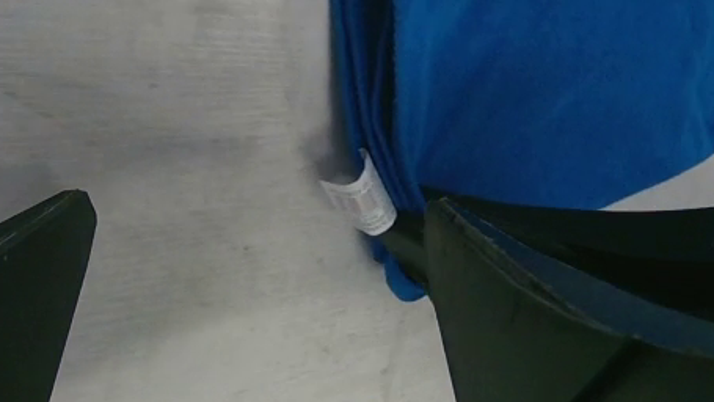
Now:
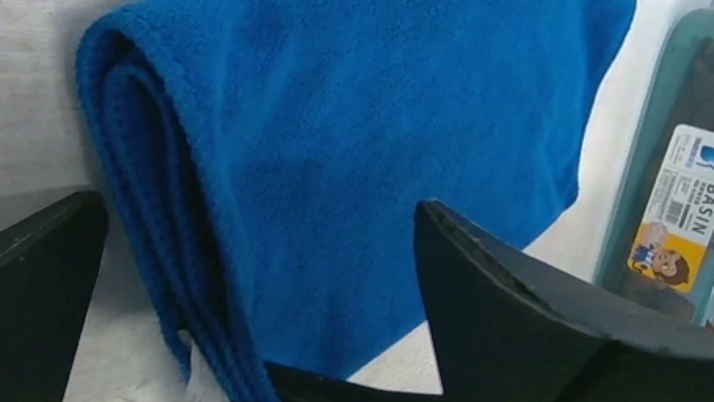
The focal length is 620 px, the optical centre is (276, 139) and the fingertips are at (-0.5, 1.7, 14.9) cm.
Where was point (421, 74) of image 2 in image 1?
out of view
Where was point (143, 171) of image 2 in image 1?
[361, 30]
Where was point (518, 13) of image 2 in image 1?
out of view
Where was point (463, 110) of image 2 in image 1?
[618, 34]
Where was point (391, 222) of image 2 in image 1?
[548, 122]
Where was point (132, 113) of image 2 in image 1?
out of view
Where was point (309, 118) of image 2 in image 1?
[491, 18]
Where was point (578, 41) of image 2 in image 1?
out of view
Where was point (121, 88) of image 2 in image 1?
out of view
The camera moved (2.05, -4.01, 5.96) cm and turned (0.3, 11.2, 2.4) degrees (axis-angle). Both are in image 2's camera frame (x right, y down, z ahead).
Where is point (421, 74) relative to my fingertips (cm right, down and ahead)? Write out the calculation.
Same point in image 1: out of view, so can't triangulate
Depth by eye ≈ 21.5 cm
Right of the camera = (x − centre x) × depth / focal length = (421 − 276) × 21.5 / 620 = 5.0 cm
Down from the camera = (y − centre y) × depth / focal length = (74 − 139) × 21.5 / 620 = -2.3 cm
From the fingertips = (right, down, depth) − fingertips = (5.0, -2.3, 21.5) − (-0.5, 1.7, 14.9) = (5.5, -4.0, 6.6) cm
Is that point where the fingertips would close? no
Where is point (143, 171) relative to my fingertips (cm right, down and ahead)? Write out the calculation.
Same point in image 1: (361, 30)
Lens distortion: small
Without the rotation = (361, 30) rotated by (-0.3, -11.2, -2.4) degrees = (235, 33)
Parallax in y = 33 − 171 = -138 px
Pixels from centre = 33 − 139 = -106 px
Depth = (focal length × move down − pixels from centre × move ahead) / parallax = (620 × (-4.01) − (-106) × 5.96) / (-138) = (-2486.2 − (-631.76)) / (-138) = -1854.44 / (-138) = 13.4 cm
Right of the camera = (x − centre x) × depth / focal length = (143 − 276) × 13.4 / 620 = -2.9 cm
Down from the camera = (y − centre y) × depth / focal length = (171 − 139) × 13.4 / 620 = 0.7 cm
From the fingertips = (right, down, depth) − fingertips = (-2.9, 0.7, 13.4) − (-0.5, 1.7, 14.9) = (-2.4, -1.0, -1.5) cm
Is that point where the fingertips would close? maybe
